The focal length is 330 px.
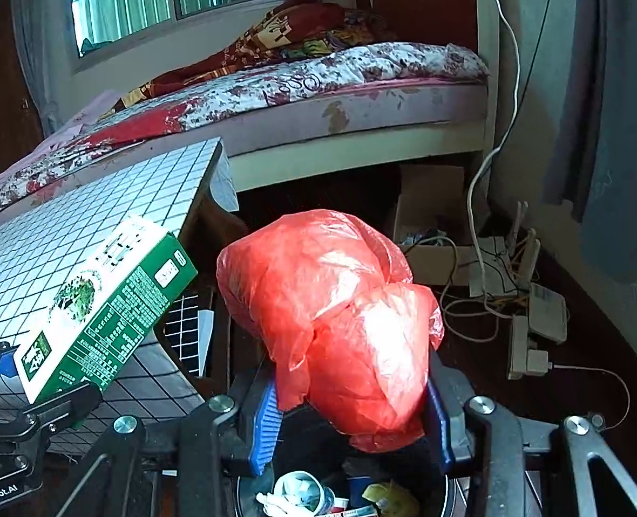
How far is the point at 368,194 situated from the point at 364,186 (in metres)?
0.03

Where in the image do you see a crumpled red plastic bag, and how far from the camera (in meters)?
[340,311], 0.093 meters

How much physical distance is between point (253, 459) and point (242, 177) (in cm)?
78.6

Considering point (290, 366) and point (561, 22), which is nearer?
point (290, 366)

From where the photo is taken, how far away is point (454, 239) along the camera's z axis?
0.86 m

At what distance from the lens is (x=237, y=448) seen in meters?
0.07

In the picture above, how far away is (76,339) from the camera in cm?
13.0

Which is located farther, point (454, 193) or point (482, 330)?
point (454, 193)

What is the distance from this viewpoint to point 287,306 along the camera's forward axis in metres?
0.10

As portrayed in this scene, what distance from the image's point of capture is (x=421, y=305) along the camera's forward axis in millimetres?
99

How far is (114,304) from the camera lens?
0.482ft

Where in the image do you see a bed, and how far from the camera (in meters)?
(345, 101), 0.707 meters

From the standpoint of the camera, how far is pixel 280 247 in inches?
4.29

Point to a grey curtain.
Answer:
(631, 101)

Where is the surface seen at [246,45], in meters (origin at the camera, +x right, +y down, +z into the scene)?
(-0.368, -1.022, 1.338)

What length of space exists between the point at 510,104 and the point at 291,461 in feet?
3.08

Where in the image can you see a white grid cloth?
(48,241)

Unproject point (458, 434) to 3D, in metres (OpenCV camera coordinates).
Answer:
(0.032, 0.041, 0.064)

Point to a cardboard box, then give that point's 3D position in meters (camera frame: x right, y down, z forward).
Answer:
(432, 209), at (0.339, -0.148, 0.948)

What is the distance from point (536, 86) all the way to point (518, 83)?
0.07 meters

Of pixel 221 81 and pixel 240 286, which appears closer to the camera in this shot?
pixel 240 286

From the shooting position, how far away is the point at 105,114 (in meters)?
1.26
